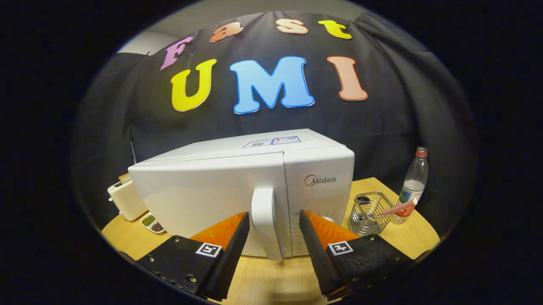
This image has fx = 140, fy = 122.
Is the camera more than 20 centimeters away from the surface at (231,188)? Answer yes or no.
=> No
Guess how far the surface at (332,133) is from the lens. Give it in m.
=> Roughly 0.54 meters.
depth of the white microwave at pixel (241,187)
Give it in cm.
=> 14 centimeters from the camera.
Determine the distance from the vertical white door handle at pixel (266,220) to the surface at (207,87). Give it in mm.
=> Somewhere around 684 millimeters.
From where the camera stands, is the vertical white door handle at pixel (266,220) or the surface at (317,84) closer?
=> Should be the vertical white door handle at pixel (266,220).
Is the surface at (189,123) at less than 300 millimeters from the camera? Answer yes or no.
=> No
